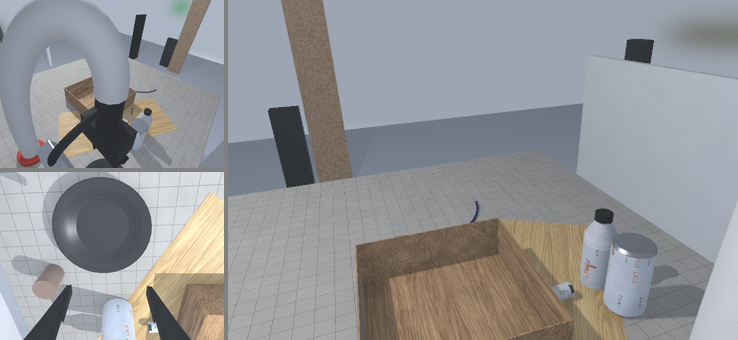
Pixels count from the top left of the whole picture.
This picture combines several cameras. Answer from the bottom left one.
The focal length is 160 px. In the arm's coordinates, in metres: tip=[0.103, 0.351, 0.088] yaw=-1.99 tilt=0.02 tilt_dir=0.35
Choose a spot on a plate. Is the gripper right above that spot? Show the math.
Plate: pixel (102, 225)
Where the gripper would land: (112, 229)
Gap right in the picture ≈ -0.018 m
Gap up in the picture ≈ 0.007 m
Picture right, in the arm's axes = (cos(yaw), sin(yaw)) = (cos(-1.99), sin(-1.99)) = (-0.407, -0.913)
Picture up, in the arm's axes = (-sin(yaw), cos(yaw)) = (0.913, -0.407)
Move = gap right · picture right + gap up · picture up = -0.018 · (-0.407, -0.913) + 0.007 · (0.913, -0.407) = (0.014, 0.014) m
Goal = tip + move = (0.103, 0.351) + (0.014, 0.014) = (0.117, 0.365) m
Length of the move = √(0.014² + 0.014²) = 0.01980 m
Lined up (within 0.02 m)? 0.01980 < 0.02, so yes
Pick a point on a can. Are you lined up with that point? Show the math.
Can: pixel (117, 320)
Where the gripper would land: (112, 229)
Gap right in the picture ≈ 0.016 m
Gap up in the picture ≈ -0.159 m
Picture right, in the arm's axes = (cos(yaw), sin(yaw)) = (cos(-1.99), sin(-1.99)) = (-0.407, -0.913)
Picture up, in the arm's axes = (-sin(yaw), cos(yaw)) = (0.913, -0.407)
Move = gap right · picture right + gap up · picture up = 0.016 · (-0.407, -0.913) + (-0.159) · (0.913, -0.407) = (-0.152, 0.050) m
Goal = tip + move = (0.103, 0.351) + (-0.152, 0.050) = (-0.049, 0.401) m
Length of the move = √((-0.152)² + 0.050²) = 0.160 m
Lined up (within 0.02 m)? 0.160 ≥ 0.02, so no
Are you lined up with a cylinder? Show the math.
Cylinder: pixel (48, 282)
Where the gripper would land: (112, 229)
Gap right in the picture ≈ -0.107 m
Gap up in the picture ≈ -0.080 m
Picture right, in the arm's axes = (cos(yaw), sin(yaw)) = (cos(-1.99), sin(-1.99)) = (-0.407, -0.913)
Picture up, in the arm's axes = (-sin(yaw), cos(yaw)) = (0.913, -0.407)
Move = gap right · picture right + gap up · picture up = -0.107 · (-0.407, -0.913) + (-0.080) · (0.913, -0.407) = (-0.029, 0.130) m
Goal = tip + move = (0.103, 0.351) + (-0.029, 0.130) = (0.074, 0.481) m
Length of the move = √((-0.029)² + 0.130²) = 0.133 m
Lined up (within 0.02 m)? 0.133 ≥ 0.02, so no
